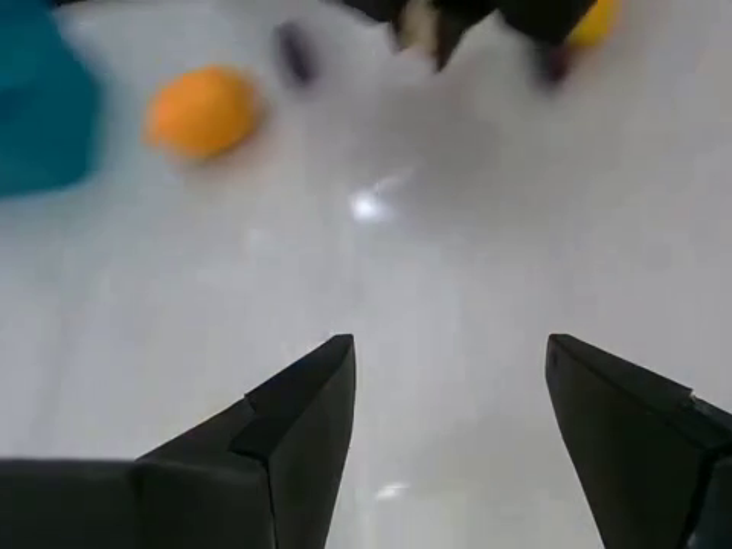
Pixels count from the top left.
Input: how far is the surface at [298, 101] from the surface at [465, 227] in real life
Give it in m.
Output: Approximately 0.162 meters.
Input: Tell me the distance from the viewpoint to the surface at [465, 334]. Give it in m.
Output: Approximately 0.291 meters.
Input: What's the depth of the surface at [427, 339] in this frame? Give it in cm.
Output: Approximately 29.6 centimeters.
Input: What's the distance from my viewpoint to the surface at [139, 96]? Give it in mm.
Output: Approximately 407 millimeters.
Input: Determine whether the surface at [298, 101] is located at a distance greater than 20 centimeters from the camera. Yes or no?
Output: Yes.
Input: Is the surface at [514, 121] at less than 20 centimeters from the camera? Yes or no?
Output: No.
